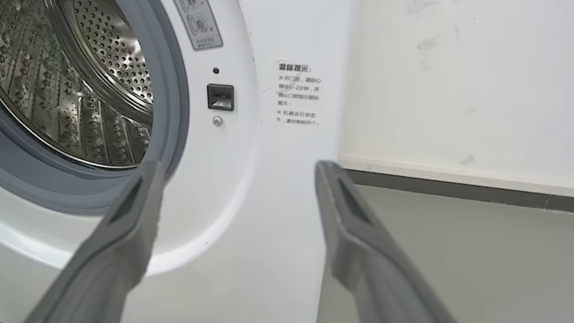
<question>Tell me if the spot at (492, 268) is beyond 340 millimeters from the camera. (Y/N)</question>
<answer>Y</answer>
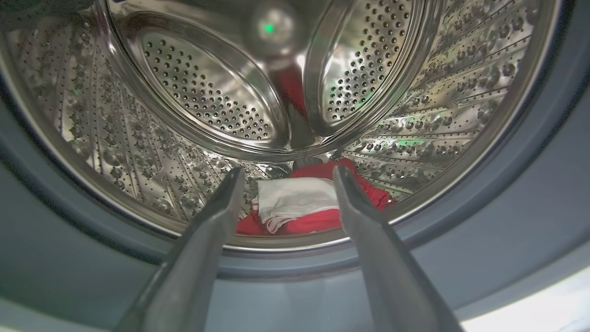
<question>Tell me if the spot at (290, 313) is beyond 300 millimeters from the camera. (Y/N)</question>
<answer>N</answer>
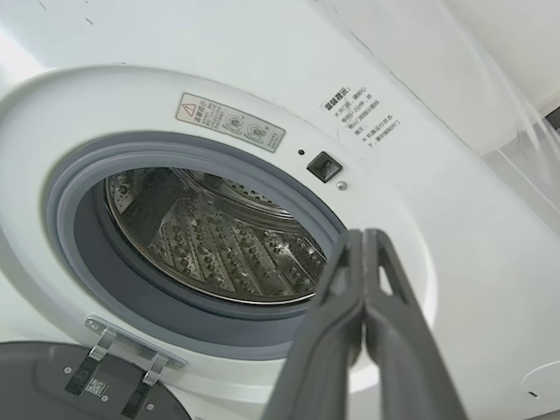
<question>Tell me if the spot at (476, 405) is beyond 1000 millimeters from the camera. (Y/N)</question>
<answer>N</answer>
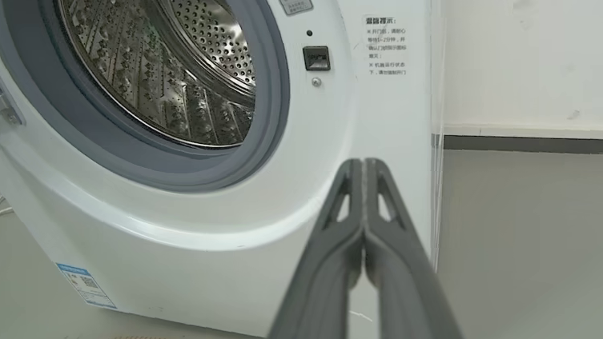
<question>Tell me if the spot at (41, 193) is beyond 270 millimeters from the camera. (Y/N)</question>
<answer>Y</answer>
